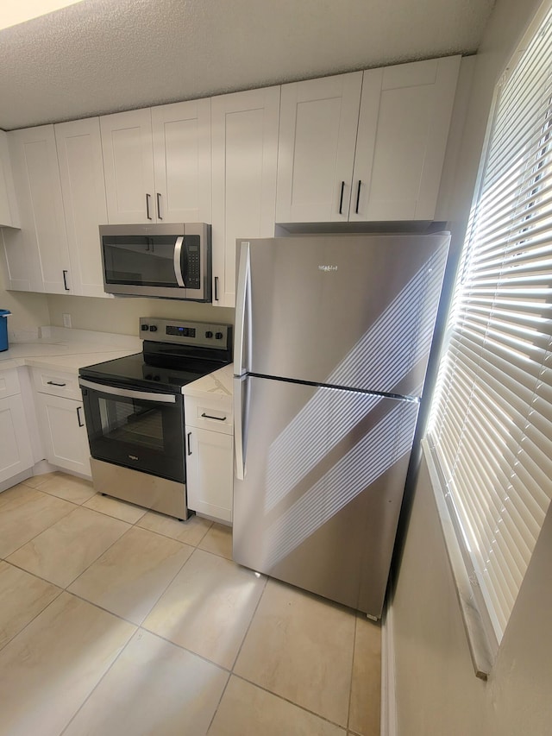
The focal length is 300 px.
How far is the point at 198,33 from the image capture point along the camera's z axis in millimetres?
1213

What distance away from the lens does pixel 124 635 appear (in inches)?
51.9

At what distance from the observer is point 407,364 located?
1.10 meters

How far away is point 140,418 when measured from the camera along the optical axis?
1.82 m

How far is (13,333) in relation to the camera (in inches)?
99.8

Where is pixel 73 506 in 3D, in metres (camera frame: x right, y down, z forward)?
(-1.37, 0.94, 2.05)

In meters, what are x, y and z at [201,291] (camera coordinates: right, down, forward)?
(-0.43, -0.44, 1.74)

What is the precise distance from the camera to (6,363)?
197cm

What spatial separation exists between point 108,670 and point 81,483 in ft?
4.58

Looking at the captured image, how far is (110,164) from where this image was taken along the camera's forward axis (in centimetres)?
188

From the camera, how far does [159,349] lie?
2.28 meters

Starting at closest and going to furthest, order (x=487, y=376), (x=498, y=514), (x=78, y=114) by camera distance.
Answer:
(x=498, y=514)
(x=487, y=376)
(x=78, y=114)

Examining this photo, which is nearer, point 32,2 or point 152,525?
point 32,2

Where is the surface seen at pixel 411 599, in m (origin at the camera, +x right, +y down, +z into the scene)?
(0.48, 0.82, 1.07)

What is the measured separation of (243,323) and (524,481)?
1017 mm

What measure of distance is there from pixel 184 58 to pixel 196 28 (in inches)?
7.7

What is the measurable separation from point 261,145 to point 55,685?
2.52 m

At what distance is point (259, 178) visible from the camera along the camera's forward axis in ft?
5.24

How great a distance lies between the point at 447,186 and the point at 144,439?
2067 mm

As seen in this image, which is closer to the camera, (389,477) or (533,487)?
(533,487)

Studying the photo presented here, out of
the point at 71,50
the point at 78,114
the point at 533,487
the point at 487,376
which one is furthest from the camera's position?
the point at 78,114

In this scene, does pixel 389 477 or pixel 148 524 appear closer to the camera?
pixel 389 477

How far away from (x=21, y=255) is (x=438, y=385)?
2940 mm
